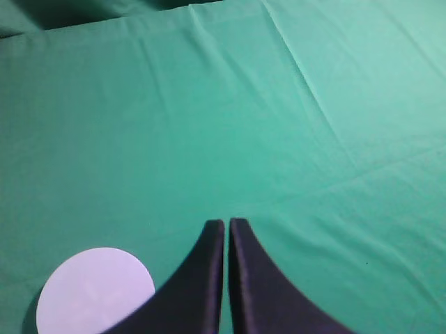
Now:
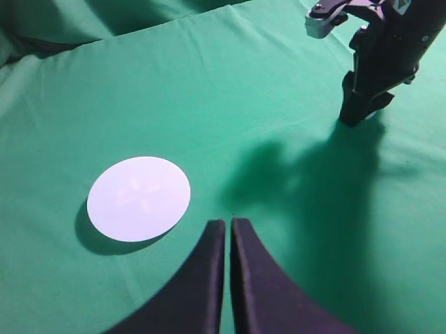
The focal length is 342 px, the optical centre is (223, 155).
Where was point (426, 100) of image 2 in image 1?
[387, 186]
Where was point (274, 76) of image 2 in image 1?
[243, 132]
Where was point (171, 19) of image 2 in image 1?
[118, 14]
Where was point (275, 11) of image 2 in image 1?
[243, 27]
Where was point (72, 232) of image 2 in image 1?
out of view
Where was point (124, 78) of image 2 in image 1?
[60, 110]
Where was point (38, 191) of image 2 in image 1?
out of view
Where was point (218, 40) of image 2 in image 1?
[178, 63]
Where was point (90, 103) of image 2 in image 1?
[18, 149]
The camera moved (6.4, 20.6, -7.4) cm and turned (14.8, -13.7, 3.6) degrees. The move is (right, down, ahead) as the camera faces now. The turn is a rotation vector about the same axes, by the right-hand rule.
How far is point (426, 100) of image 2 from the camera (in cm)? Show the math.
Match in image 1: (387, 186)
Lens distortion: small
Corrected for the turn = (387, 186) rotated by (-14.8, 13.7, -3.6) degrees = (524, 277)
Parallax in y = 277 - 100 = 177 px
Pixels from centre = 277 - 155 = 122 px
Depth = (focal length * move down - pixels from centre * move ahead) / parallax = (342 * 20.6 - 122 * (-7.4)) / 177 = (7045.2 - (-902.8)) / 177 = 7948 / 177 = 44.9 cm
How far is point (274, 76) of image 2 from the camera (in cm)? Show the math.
Match in image 1: (243, 132)
Lens distortion: small
Corrected for the turn = (243, 132) rotated by (-14.8, 13.7, -3.6) degrees = (331, 219)
Parallax in y = 219 - 76 = 143 px
Pixels from centre = 219 - 155 = 64 px
Depth = (focal length * move down - pixels from centre * move ahead) / parallax = (342 * 20.6 - 64 * (-7.4)) / 143 = (7045.2 - (-473.6)) / 143 = 7518.8 / 143 = 52.6 cm
